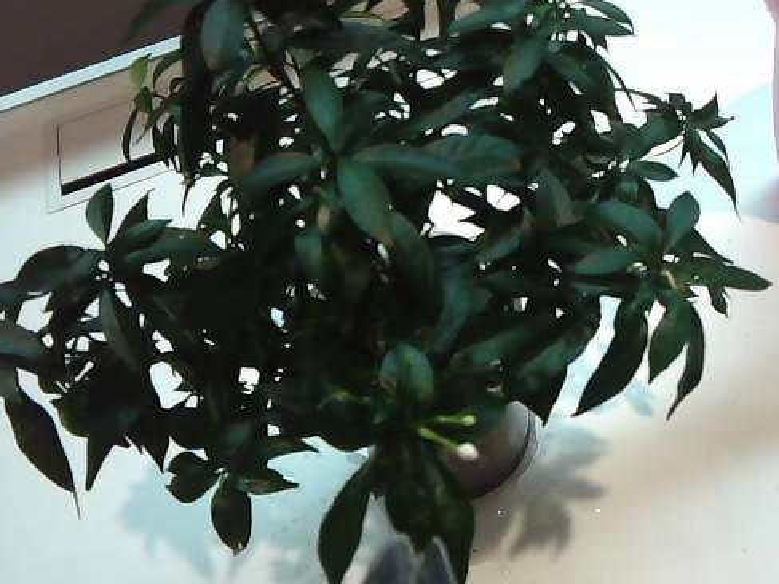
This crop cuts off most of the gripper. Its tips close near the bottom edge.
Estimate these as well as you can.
From the hand camera's perspective, the plant at pixel <342, 102> is offset from the gripper centerline by 0.03 metres up.
To bring the tool in line with the plant at pixel <342, 102>, nudge it left.
